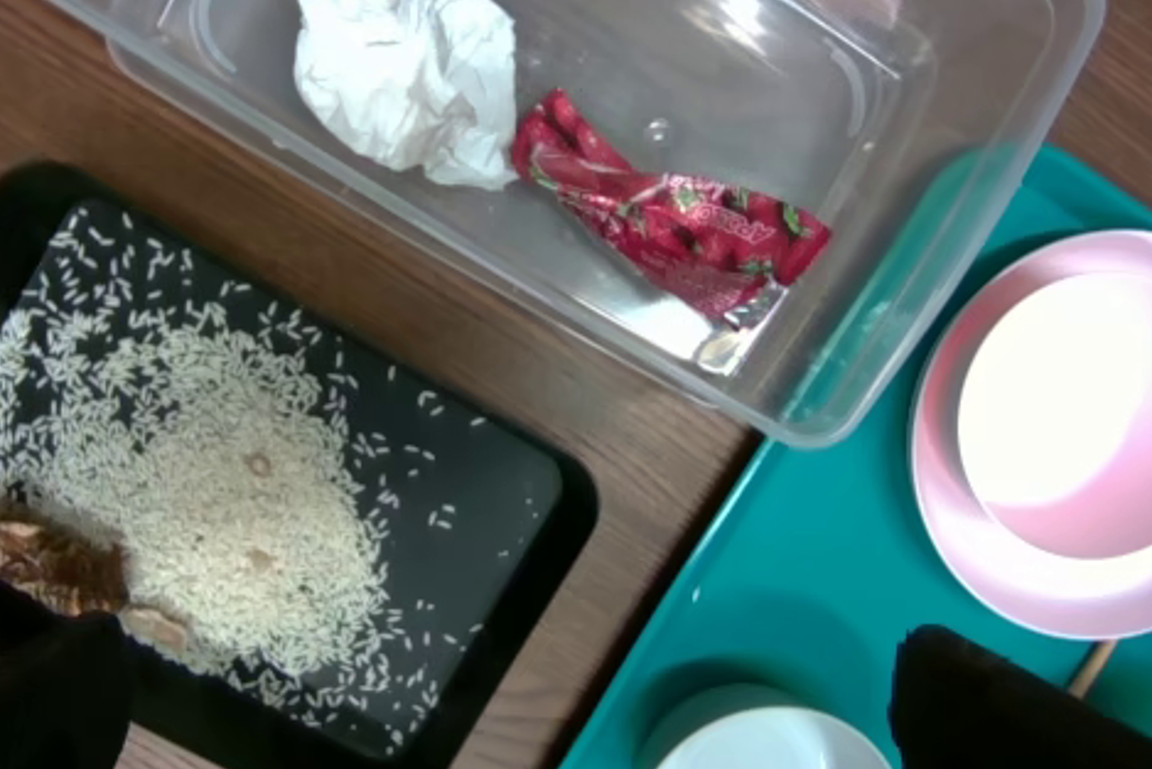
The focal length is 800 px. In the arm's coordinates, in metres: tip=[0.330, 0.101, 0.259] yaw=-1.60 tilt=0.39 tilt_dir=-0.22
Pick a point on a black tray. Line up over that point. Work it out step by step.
Black tray: at (490, 571)
Spot straight below the gripper: (466, 407)
Error right in the picture ≈ 0.011 m
Error up in the picture ≈ -0.076 m
Picture right, in the arm's axes = (cos(yaw), sin(yaw)) = (cos(-1.60), sin(-1.60)) = (-0.029, -1.000)
Picture up, in the arm's axes = (-sin(yaw), cos(yaw)) = (1.000, -0.029)
Move = error right · picture right + error up · picture up = 0.011 · (-0.029, -1.000) + (-0.076) · (1.000, -0.029) = (-0.076, -0.009) m
Target = tip + move = (0.330, 0.101) + (-0.076, -0.009) = (0.254, 0.092) m
Length of the move = √((-0.076)² + (-0.009)²) = 0.077 m
Lined up already (within 0.02 m)? 0.077 ≥ 0.02, so no
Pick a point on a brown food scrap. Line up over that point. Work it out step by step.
Brown food scrap: at (67, 571)
Spot straight below the gripper: (466, 407)
Error right in the picture ≈ -0.165 m
Error up in the picture ≈ -0.067 m
Picture right, in the arm's axes = (cos(yaw), sin(yaw)) = (cos(-1.60), sin(-1.60)) = (-0.029, -1.000)
Picture up, in the arm's axes = (-sin(yaw), cos(yaw)) = (1.000, -0.029)
Move = error right · picture right + error up · picture up = -0.165 · (-0.029, -1.000) + (-0.067) · (1.000, -0.029) = (-0.062, 0.167) m
Target = tip + move = (0.330, 0.101) + (-0.062, 0.167) = (0.268, 0.268) m
Length of the move = √((-0.062)² + 0.167²) = 0.178 m
Lined up already (within 0.02 m)? 0.178 ≥ 0.02, so no
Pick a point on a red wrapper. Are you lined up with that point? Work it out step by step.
Red wrapper: at (718, 239)
Spot straight below the gripper: (466, 407)
Error right in the picture ≈ 0.097 m
Error up in the picture ≈ 0.071 m
Picture right, in the arm's axes = (cos(yaw), sin(yaw)) = (cos(-1.60), sin(-1.60)) = (-0.029, -1.000)
Picture up, in the arm's axes = (-sin(yaw), cos(yaw)) = (1.000, -0.029)
Move = error right · picture right + error up · picture up = 0.097 · (-0.029, -1.000) + 0.071 · (1.000, -0.029) = (0.068, -0.099) m
Target = tip + move = (0.330, 0.101) + (0.068, -0.099) = (0.398, 0.002) m
Length of the move = √(0.068² + (-0.099)²) = 0.120 m
Lined up (within 0.02 m)? 0.120 ≥ 0.02, so no
